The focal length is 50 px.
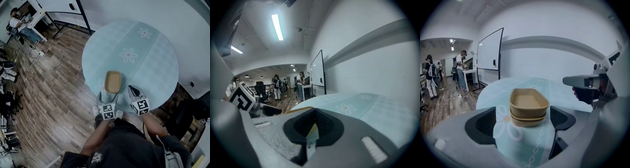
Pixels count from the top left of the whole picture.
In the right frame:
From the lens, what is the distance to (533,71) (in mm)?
997

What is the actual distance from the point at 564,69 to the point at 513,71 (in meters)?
1.084

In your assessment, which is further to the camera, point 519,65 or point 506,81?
point 519,65

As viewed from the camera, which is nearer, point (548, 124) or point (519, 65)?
point (548, 124)

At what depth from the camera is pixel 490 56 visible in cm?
92.4

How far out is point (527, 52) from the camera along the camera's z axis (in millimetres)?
937

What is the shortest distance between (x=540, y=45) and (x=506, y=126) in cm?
115.7

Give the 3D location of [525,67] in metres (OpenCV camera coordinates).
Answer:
(0.004, -0.348, 1.040)

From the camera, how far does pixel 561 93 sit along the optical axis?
411 millimetres

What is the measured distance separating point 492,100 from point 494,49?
1101 millimetres

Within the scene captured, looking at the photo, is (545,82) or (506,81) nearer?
(506,81)

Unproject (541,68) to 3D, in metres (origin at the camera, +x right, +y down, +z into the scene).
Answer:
(0.326, -0.289, 0.924)

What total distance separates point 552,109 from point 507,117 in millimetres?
163

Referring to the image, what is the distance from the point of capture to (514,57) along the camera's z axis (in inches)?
42.17

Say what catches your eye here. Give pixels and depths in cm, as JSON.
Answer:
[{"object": "black stand", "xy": [499, 71], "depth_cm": 91.4}]

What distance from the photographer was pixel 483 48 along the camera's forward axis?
975 mm

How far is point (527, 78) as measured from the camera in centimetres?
86.4

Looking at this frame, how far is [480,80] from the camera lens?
1.951 metres
